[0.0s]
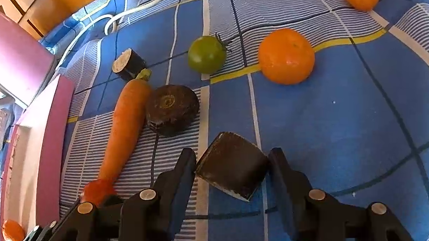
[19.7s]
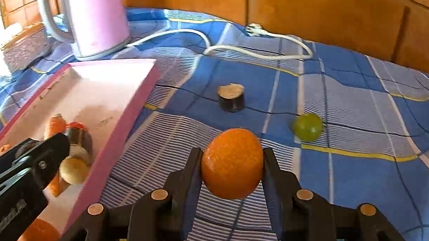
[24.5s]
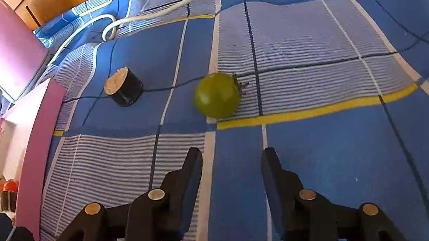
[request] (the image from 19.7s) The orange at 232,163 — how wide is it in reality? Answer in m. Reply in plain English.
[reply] That'd be about 0.032 m.
